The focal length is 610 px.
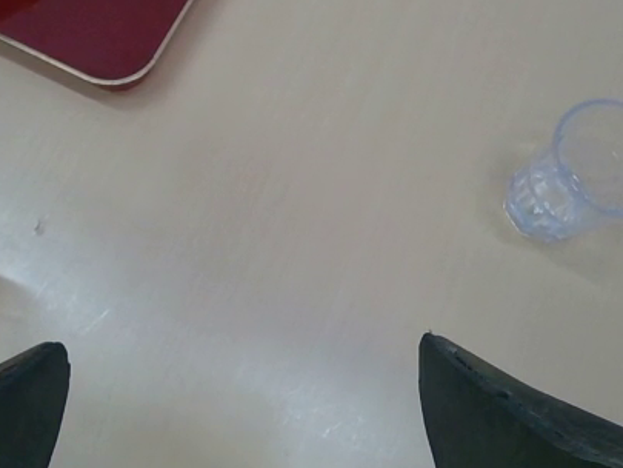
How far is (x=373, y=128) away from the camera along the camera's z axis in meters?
0.377

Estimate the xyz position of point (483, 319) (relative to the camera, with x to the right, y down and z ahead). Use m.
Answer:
(0.097, 0.049, 0.352)

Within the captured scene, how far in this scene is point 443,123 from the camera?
38.6 centimetres

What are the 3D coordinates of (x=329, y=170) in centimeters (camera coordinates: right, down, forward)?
(1.0, -3.7, 36.4)

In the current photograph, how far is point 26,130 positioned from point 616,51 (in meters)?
0.379

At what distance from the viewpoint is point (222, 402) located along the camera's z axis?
1.026 feet

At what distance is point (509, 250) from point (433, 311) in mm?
62

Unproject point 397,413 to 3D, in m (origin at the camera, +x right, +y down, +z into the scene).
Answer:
(0.046, 0.097, 0.327)

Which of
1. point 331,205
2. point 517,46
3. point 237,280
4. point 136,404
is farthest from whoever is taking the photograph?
point 517,46

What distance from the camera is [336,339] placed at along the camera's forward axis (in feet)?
1.094

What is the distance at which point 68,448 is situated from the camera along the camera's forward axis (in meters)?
0.292

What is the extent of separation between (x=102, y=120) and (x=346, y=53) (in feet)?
0.512

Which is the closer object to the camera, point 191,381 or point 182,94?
point 191,381

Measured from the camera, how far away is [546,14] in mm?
426

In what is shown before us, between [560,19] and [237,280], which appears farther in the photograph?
[560,19]

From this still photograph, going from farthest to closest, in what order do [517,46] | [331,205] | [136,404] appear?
[517,46]
[331,205]
[136,404]

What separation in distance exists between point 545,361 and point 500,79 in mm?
179

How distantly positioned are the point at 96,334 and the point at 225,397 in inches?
3.00

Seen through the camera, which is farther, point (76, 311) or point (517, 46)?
point (517, 46)

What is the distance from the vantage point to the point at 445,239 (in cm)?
36.3

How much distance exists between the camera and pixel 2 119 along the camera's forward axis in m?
0.339

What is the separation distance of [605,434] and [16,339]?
29.4 centimetres

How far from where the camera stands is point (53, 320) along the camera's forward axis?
1.018 ft
